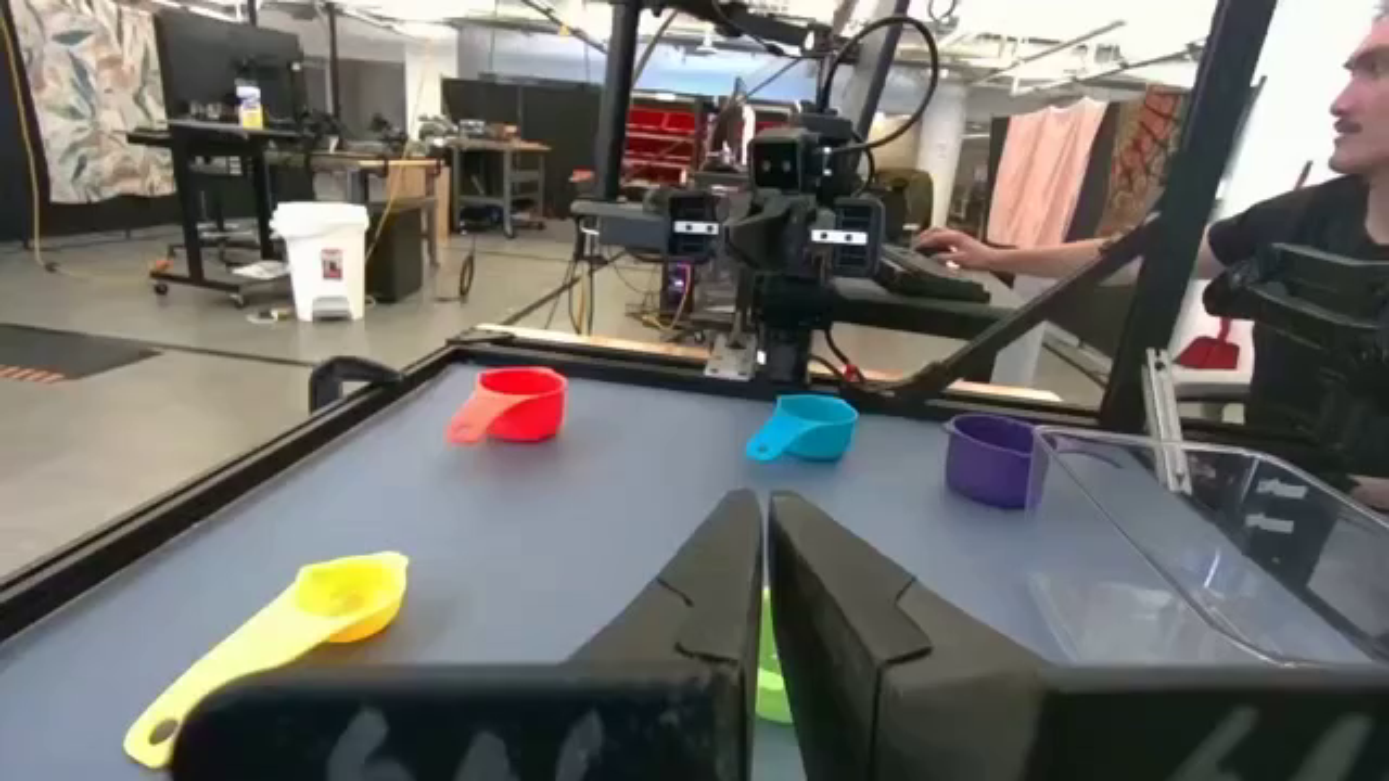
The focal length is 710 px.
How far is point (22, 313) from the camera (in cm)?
342.1
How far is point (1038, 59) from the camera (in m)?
4.611
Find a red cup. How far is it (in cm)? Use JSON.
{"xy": [513, 411], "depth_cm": 58.2}
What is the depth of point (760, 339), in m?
0.786
